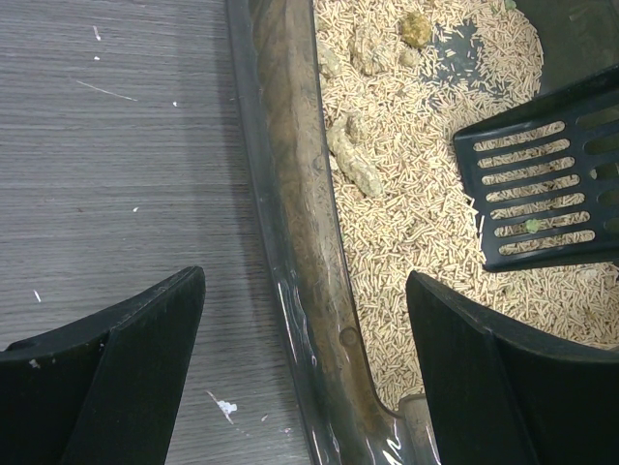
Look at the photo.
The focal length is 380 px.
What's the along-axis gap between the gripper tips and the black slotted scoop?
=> 11.4 centimetres
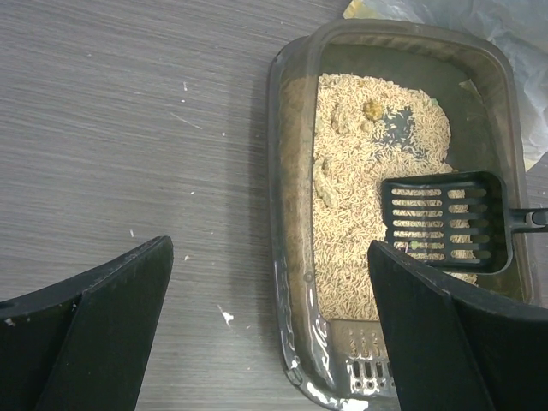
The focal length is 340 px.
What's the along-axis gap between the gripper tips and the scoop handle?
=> 10.4 centimetres
